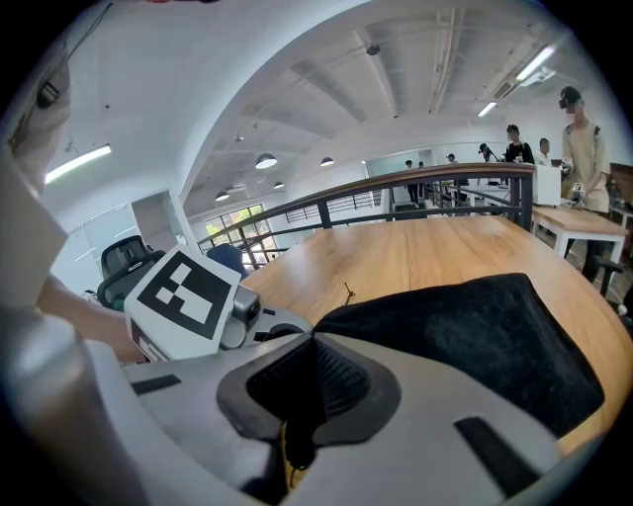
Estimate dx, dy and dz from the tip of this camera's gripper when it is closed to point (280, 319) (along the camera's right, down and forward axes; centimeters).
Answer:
(-3.2, 1.3, 4.5)

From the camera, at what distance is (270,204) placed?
6.694m

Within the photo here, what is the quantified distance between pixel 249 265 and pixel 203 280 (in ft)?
6.516

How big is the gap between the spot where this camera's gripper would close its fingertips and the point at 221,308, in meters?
0.064

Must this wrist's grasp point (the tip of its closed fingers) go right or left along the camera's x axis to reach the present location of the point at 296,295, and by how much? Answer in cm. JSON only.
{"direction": "left", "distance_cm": 4.0}

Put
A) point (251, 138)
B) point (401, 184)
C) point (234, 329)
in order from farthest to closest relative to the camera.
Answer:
point (251, 138), point (401, 184), point (234, 329)

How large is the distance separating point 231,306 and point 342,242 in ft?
1.747

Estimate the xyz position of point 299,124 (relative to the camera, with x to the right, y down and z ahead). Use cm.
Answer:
(-50.9, -399.7, 352.9)

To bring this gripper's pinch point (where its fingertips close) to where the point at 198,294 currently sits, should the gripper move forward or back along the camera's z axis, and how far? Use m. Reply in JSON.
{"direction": "back", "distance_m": 0.022}

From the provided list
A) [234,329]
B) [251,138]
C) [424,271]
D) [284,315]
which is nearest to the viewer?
[234,329]

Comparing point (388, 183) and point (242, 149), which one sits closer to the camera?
point (388, 183)

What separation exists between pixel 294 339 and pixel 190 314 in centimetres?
7.0

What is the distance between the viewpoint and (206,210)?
185.19 inches

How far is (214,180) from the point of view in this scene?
4564 millimetres

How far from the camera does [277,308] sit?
160 mm

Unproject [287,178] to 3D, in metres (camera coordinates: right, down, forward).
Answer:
(-1.399, -3.860, 6.609)

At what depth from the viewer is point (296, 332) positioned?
151 millimetres

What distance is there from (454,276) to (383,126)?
21.049 ft

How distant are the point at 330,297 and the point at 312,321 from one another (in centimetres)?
6.7

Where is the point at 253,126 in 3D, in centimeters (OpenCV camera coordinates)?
(-157.4, -333.2, 285.1)

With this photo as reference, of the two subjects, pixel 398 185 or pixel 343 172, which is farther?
pixel 343 172

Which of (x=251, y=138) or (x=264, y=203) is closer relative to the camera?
(x=251, y=138)

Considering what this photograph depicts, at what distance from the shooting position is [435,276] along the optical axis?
25.5 centimetres

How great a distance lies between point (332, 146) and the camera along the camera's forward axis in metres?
5.170

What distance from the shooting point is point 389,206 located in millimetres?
4580

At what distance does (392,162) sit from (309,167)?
353.8cm

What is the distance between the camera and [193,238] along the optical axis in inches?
104.06
